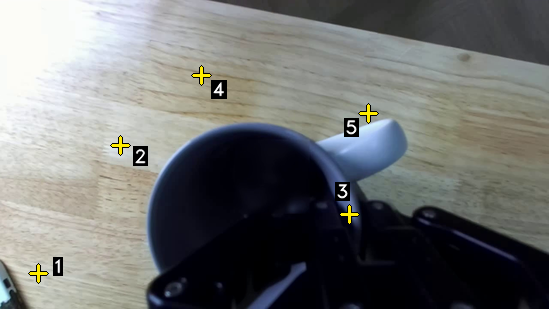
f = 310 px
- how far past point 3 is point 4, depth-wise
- 11.7 cm
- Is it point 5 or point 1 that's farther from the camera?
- point 1
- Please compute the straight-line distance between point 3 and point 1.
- 29.6 cm
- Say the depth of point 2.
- 25.5 cm
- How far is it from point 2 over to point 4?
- 8.8 cm
